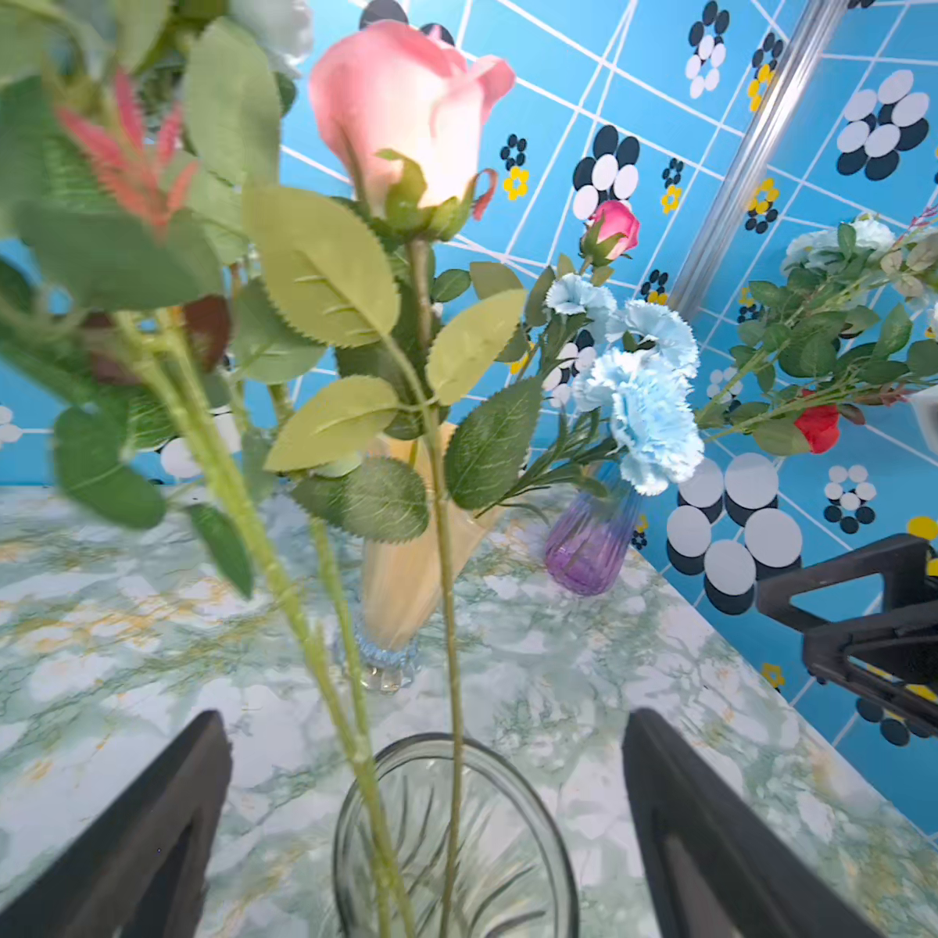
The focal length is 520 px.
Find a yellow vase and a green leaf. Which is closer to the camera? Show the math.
Yellow vase: pixel (399, 594), depth: about 45.7 cm
Green leaf: pixel (482, 460), depth: about 20.4 cm
Depths: 20.4 < 45.7
Closer to the camera: green leaf
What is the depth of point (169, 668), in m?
0.462
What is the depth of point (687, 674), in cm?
66.5
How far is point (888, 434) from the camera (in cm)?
64.5
